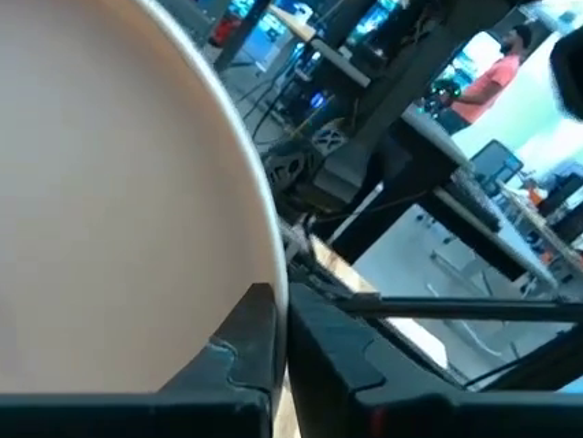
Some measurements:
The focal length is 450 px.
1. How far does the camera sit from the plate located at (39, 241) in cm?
13.4
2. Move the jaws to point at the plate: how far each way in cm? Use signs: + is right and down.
-7.1, -0.6
